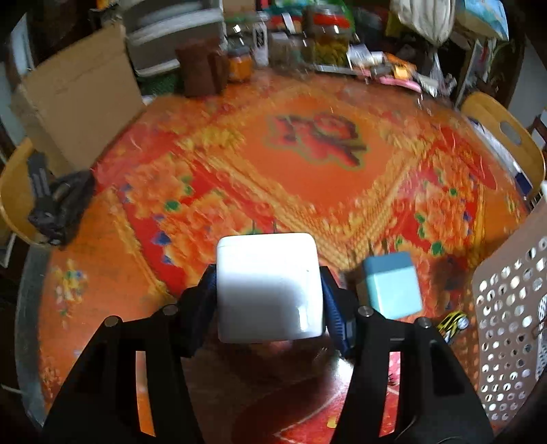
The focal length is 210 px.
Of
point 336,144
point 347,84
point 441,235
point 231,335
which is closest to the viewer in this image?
point 231,335

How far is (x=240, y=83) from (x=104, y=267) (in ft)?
1.31

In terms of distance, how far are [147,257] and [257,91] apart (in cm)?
33.1

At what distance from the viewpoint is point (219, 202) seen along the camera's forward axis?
0.656 ft

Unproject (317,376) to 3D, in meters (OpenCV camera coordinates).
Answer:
(0.036, 0.113, 0.112)

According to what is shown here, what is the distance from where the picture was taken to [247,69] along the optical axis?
357 millimetres

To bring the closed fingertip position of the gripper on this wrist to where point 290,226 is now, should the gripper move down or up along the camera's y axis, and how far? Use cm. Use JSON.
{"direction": "up", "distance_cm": 2.4}

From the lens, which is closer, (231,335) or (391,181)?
(231,335)

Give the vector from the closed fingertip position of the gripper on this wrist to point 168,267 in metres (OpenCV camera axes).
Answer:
(-0.085, 0.010, 0.034)

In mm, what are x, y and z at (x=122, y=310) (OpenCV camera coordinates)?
(-128, 84, 140)

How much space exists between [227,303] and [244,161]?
0.17 metres

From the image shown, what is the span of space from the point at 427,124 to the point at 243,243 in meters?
0.41

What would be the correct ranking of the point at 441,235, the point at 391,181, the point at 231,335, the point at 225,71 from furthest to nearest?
the point at 225,71, the point at 391,181, the point at 441,235, the point at 231,335

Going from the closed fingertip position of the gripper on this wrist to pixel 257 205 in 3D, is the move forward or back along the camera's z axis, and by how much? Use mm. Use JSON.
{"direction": "forward", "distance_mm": 65}

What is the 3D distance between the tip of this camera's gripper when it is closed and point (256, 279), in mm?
33

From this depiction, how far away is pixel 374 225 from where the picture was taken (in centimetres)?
17.7

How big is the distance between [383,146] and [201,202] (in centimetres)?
23.9

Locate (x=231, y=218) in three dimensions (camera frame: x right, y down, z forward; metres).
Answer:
(-0.032, 0.003, 0.189)

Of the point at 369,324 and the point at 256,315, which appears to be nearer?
the point at 369,324

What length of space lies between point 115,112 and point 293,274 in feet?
1.29

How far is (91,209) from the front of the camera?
8.07 inches

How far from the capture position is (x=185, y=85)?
328 mm

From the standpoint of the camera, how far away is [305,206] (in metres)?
0.19

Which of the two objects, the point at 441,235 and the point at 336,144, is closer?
the point at 441,235

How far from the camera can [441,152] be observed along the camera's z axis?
0.789ft

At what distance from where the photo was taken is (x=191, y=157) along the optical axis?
0.789ft

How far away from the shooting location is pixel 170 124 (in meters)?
0.30
